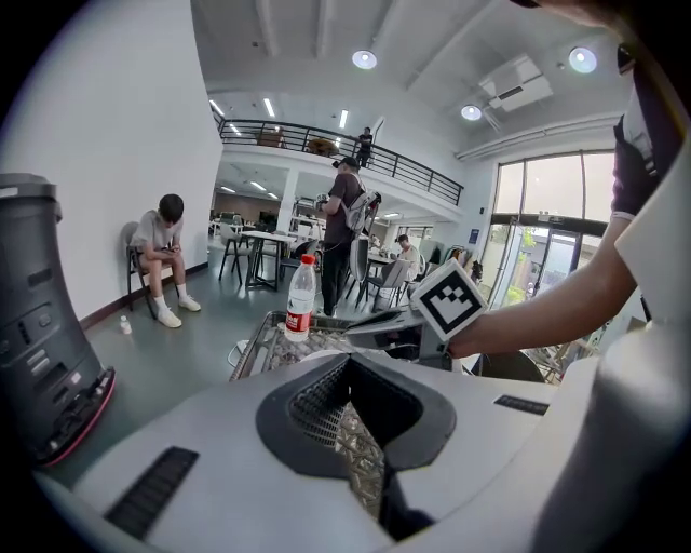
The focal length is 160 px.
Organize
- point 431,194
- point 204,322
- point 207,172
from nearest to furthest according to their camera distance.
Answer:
point 204,322 → point 207,172 → point 431,194

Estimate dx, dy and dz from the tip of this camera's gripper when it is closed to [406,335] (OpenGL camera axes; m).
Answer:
(0.071, -0.026, -0.091)

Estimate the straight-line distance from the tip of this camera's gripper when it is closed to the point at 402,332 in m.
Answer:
0.113

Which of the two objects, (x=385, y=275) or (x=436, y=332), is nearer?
(x=436, y=332)

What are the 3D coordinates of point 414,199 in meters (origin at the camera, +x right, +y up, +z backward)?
(1.832, 2.047, -4.002)

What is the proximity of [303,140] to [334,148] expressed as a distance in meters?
0.809

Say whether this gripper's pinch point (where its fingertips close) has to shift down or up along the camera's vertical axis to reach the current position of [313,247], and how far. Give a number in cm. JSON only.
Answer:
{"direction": "up", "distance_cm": 40.6}

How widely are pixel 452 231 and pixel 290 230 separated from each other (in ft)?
16.176

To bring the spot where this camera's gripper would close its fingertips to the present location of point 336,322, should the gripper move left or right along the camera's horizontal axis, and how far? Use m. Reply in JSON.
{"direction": "left", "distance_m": 0.041}

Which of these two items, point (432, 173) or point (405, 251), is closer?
point (405, 251)

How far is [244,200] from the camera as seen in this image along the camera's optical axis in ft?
21.653

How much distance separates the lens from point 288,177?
3.421 metres

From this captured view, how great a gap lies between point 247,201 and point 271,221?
5.209 ft

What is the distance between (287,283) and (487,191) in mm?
5580

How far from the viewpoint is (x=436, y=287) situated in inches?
6.44

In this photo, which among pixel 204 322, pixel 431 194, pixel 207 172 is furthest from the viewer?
pixel 431 194

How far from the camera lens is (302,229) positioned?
12.654ft

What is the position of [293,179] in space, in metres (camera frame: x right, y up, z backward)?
(-1.256, 2.256, -3.454)

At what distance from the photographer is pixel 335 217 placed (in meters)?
1.370

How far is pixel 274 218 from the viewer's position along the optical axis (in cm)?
702.9

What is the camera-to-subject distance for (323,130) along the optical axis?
3.299 metres

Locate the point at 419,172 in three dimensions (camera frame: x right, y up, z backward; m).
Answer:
(2.138, 3.004, -4.083)

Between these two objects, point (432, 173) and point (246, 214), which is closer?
point (432, 173)

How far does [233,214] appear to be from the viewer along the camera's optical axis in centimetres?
548.6

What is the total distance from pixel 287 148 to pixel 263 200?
4.189 meters

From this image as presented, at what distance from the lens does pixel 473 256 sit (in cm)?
378.0

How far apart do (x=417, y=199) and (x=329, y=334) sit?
4.631 m
